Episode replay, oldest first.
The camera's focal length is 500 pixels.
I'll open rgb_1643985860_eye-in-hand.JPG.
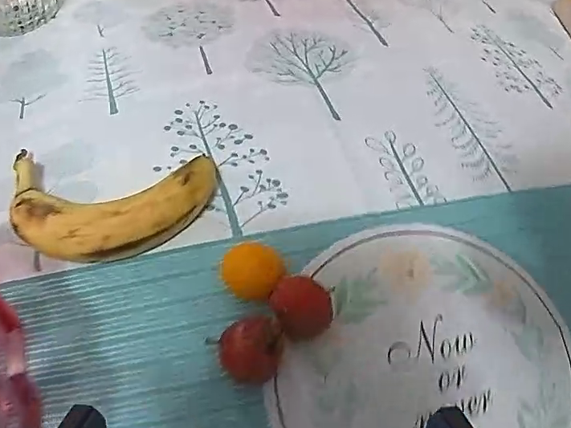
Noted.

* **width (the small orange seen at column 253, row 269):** 3.3 centimetres
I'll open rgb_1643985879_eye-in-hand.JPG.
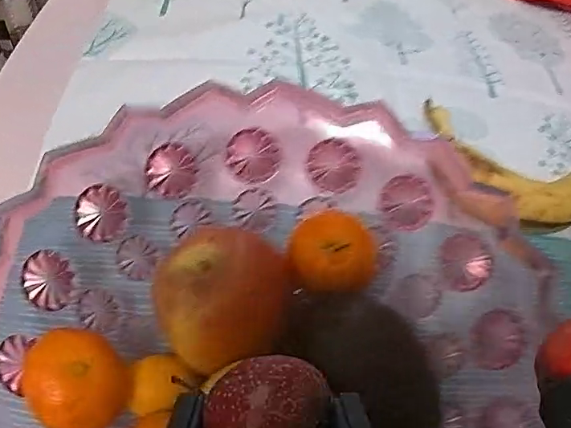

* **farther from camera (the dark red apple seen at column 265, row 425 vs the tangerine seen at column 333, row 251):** the tangerine
